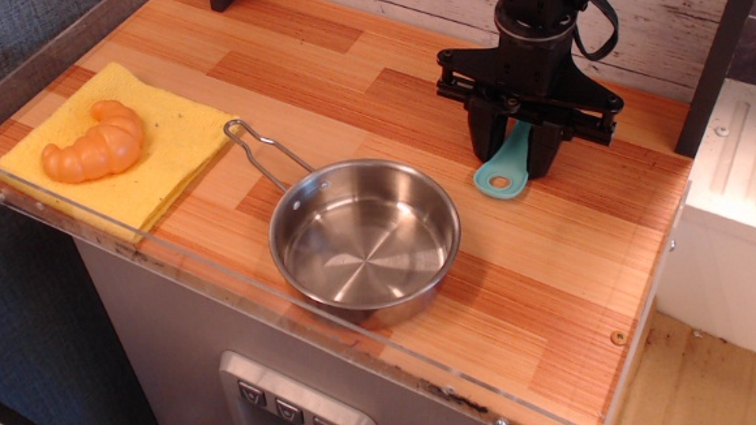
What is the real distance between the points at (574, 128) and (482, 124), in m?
0.05
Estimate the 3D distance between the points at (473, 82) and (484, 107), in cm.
1.6
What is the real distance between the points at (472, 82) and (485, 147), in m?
0.04
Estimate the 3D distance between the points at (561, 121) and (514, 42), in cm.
5.5
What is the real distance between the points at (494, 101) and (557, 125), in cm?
3.9
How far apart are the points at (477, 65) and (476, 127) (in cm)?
3.8
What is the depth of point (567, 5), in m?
0.38
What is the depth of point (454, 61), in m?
0.44
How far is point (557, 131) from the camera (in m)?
0.42
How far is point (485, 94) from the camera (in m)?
0.44
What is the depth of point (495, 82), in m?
0.43
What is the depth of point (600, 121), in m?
0.42
